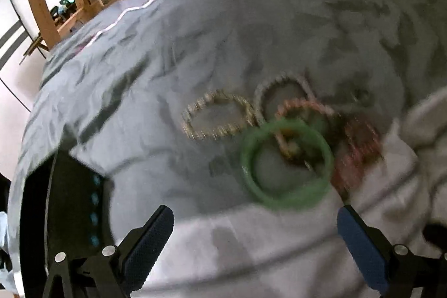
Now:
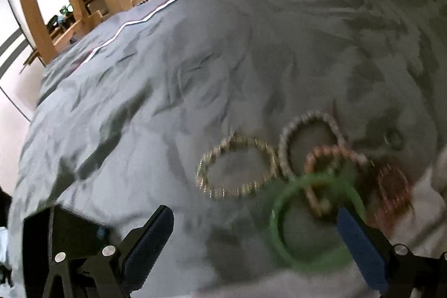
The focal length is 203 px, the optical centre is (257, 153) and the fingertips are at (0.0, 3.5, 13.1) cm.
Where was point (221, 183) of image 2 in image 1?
[202, 127]
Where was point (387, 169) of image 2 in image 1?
[355, 122]
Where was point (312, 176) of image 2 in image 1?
[282, 122]
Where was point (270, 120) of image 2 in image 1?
[248, 80]
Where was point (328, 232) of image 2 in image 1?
[297, 173]
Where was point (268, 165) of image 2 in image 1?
[244, 115]
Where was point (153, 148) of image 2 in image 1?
[148, 105]
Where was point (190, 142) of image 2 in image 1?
[179, 98]
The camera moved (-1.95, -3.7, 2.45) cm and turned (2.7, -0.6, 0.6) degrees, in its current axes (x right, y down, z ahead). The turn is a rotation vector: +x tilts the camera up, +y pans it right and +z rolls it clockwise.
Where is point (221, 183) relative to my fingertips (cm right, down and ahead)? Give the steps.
Match in image 1: (202, 127)
Lens distortion: small
Corrected for the turn = (202, 127) rotated by (-2.7, 0.6, -0.6) degrees = (204, 137)
Parallax in y = 137 - 183 = -46 px
Pixels from centre = 137 - 153 = -16 px
Depth = (focal length × move down - pixels from centre × move ahead) / parallax = (203 × (-3.7) - (-16) × 2.45) / (-46) = (-751.1 - (-39.2)) / (-46) = -711.9 / (-46) = 15.5 cm
Right of the camera = (x - centre x) × depth / focal length = (221 - 257) × 15.5 / 203 = -2.7 cm
Down from the camera = (y - centre y) × depth / focal length = (183 - 153) × 15.5 / 203 = 2.3 cm
From the fingertips = (right, down, depth) - fingertips = (-2.7, 2.3, 15.5) - (0.0, 3.5, 13.1) = (-2.7, -1.2, 2.4) cm
Between the fingers? no
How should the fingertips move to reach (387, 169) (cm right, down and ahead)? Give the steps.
Match in image 1: (355, 122)
Lens distortion: too large to triangulate
Depth by eye ≈ 15.4 cm
Right of the camera ≈ 11.6 cm
Down from the camera ≈ 1.5 cm
From the fingertips = (right, down, depth) - fingertips = (11.6, 1.5, 15.4) - (0.0, 3.5, 13.1) = (11.6, -2.0, 2.3) cm
Between the fingers? no
